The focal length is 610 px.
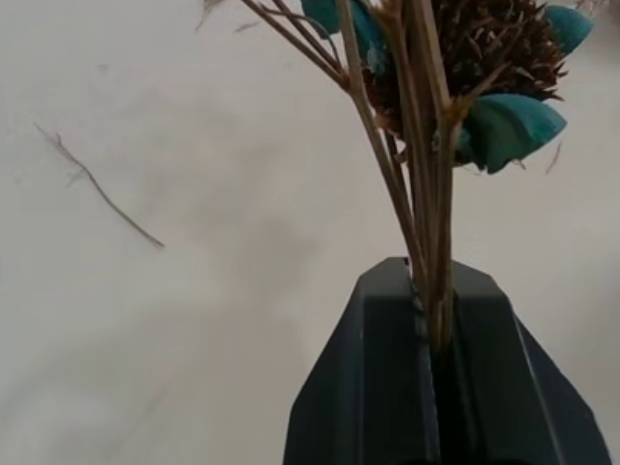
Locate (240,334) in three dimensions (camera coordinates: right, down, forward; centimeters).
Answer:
(-2.8, 4.2, 24.9)

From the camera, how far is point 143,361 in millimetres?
248

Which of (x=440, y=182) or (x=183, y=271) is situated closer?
(x=440, y=182)

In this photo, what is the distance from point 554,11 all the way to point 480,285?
0.043 metres

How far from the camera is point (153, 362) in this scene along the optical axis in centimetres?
24.6

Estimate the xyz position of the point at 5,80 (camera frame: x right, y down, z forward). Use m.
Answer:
(-0.194, -0.097, 0.408)

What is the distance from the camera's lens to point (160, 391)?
237mm

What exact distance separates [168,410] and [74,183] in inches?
5.92

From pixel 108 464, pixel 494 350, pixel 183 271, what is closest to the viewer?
pixel 494 350

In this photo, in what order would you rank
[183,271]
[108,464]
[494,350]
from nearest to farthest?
[494,350] → [108,464] → [183,271]

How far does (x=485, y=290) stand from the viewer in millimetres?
81

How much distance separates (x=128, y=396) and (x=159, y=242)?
0.257ft

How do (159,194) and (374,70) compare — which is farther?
(159,194)

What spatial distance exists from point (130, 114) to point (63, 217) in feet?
0.266

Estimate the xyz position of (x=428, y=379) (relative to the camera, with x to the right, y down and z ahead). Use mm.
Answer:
(13, 16, 66)

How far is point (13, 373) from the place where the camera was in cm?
25.4

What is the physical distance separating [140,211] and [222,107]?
85 mm

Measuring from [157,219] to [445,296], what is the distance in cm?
24.1

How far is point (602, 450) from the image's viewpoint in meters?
0.062

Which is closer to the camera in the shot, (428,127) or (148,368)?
(428,127)

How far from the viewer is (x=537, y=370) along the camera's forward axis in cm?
6.9

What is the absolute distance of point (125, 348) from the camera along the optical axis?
0.830ft

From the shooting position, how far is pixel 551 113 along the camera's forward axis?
0.080 m
